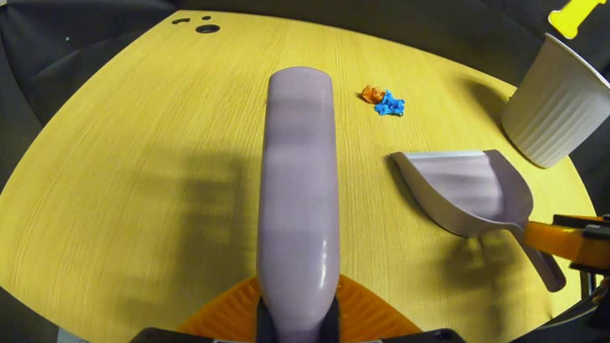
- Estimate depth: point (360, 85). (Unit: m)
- 0.425 m.
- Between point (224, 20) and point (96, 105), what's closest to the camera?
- Point (96, 105).
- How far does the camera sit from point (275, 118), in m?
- 0.130 m.
